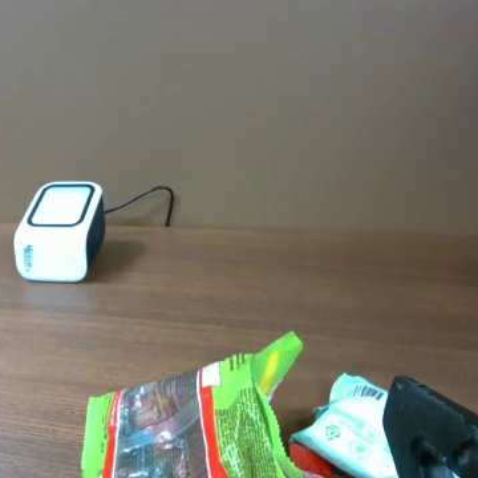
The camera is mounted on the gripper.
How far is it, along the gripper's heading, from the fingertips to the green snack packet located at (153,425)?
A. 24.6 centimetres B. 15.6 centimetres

B. 15.6 centimetres

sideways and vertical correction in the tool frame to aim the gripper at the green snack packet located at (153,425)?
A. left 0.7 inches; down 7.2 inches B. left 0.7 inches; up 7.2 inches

A. left 0.7 inches; down 7.2 inches

